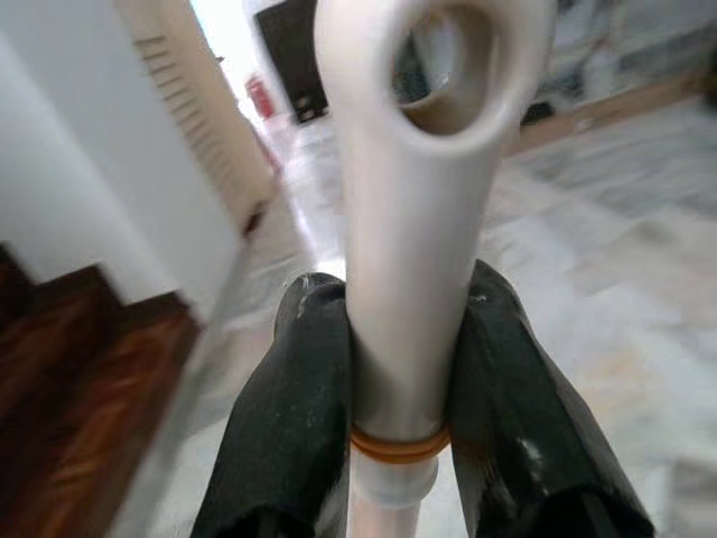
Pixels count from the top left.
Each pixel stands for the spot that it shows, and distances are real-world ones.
how far the spot at 452,348 from the spot at 696,491
No need to be exact. -> 97 centimeters
Compute the depth of the spot at 452,348 in camera coordinates. No need to be exact. -> 8 centimeters
What's the camera's distance to the spot at 438,382? No need to be exact. -> 8 centimeters
Find the distance between the spot at 660,359 and the spot at 697,490. No need to be exact. -> 24 centimeters
